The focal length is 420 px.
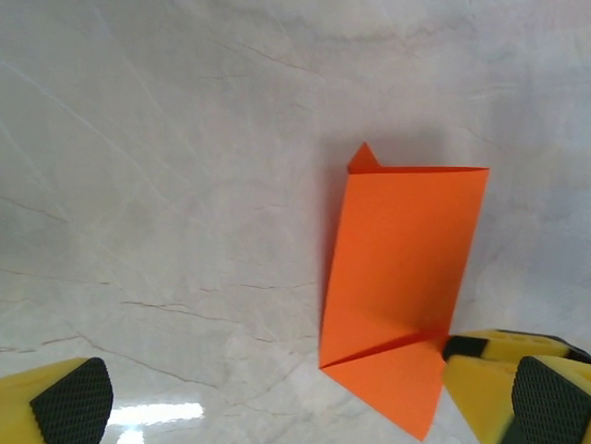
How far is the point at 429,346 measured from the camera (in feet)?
0.766

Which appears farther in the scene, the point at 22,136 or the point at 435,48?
the point at 435,48

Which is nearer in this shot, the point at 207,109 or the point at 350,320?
the point at 207,109

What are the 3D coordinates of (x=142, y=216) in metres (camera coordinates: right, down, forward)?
(-0.050, -0.002, 0.138)

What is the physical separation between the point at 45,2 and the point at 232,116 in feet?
0.207

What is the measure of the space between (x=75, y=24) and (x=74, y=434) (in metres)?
0.104

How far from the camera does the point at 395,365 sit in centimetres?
22.8

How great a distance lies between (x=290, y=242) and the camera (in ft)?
0.593

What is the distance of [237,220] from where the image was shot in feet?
0.531

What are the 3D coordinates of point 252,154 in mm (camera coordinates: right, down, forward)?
(-16, -26, 161)

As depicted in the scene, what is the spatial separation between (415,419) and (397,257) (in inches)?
4.51

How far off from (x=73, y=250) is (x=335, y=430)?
165 mm

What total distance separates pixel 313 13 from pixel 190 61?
60 mm

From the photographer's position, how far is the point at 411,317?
22.3cm

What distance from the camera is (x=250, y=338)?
0.176 metres

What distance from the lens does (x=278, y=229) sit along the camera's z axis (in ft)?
0.576

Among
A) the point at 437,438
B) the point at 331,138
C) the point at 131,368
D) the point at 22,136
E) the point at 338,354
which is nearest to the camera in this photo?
the point at 22,136

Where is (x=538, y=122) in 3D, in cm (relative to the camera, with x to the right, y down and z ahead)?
(19.5, -8.0, 32.8)

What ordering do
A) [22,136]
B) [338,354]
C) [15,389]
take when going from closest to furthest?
[15,389] < [22,136] < [338,354]

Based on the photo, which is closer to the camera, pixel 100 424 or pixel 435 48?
pixel 100 424

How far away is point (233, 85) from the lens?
5.95 inches

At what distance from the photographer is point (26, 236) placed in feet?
0.387

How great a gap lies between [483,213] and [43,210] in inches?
10.54
